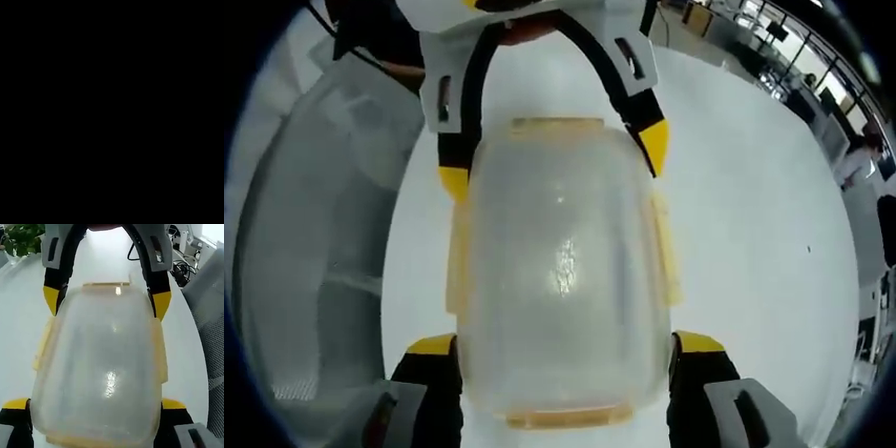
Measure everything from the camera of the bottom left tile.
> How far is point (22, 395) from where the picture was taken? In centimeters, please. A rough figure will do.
15 centimeters
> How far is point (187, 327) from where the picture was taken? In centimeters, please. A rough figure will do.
19 centimeters
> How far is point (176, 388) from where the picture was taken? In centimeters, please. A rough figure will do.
14 centimeters
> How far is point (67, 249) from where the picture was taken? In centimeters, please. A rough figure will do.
10 centimeters
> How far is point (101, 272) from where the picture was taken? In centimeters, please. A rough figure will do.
30 centimeters
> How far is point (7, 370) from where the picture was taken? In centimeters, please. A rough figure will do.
17 centimeters
